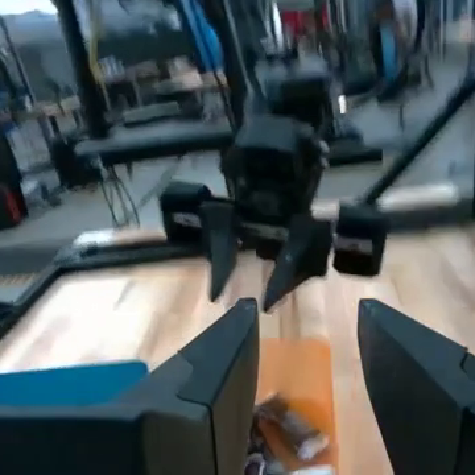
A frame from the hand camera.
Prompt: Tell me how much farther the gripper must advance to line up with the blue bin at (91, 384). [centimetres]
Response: 23.7 centimetres ahead.

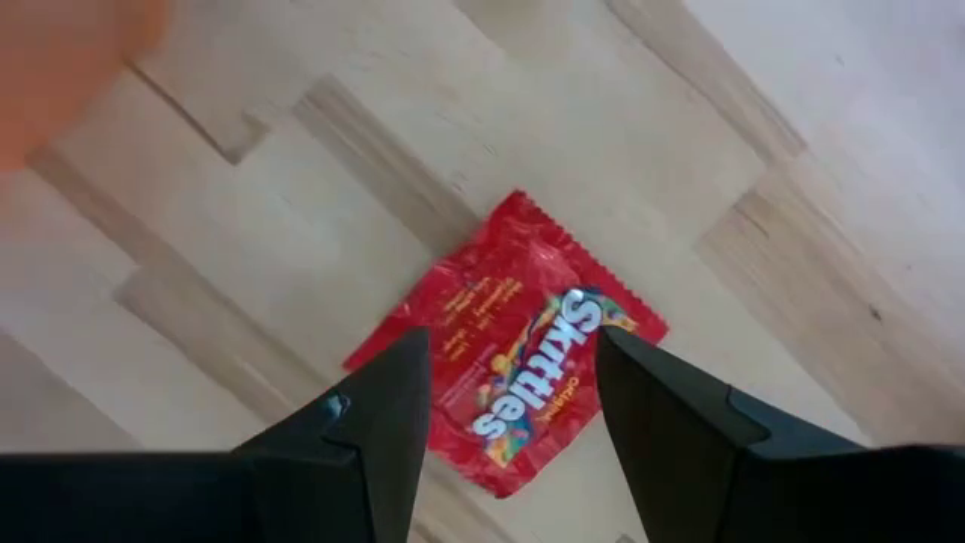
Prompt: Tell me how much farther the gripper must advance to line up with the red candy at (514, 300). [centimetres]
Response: 5.1 centimetres ahead.

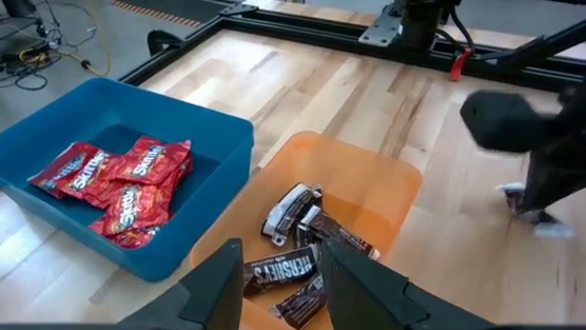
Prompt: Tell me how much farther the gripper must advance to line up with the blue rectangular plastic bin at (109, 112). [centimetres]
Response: 38.7 centimetres ahead.

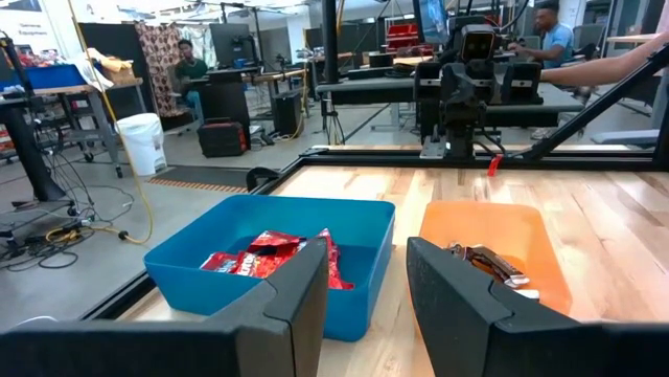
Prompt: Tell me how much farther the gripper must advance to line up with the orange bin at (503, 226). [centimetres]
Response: 28.1 centimetres ahead.

